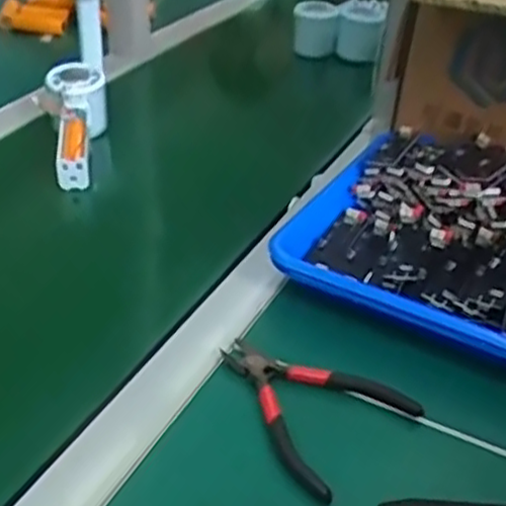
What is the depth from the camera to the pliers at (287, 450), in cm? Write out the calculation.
Opposite edges: (221, 349), (423, 414)
True size across the view ≈ 12.8 cm
Size in the image = √((423 − 221)² + (414 − 349)²) = 212 px
Focal length ≈ 720 px
Depth = focal length × true size / size in the image = 720 × 12.8 / 212 = 43.5 cm
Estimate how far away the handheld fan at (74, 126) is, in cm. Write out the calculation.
Opposite edges: (74, 61), (74, 190)
True size across the view ≈ 12.3 cm
Size in the image = 190 − 61 = 129 px
Depth = focal length × true size / size in the image = 720 × 12.3 / 129 = 68.7 cm
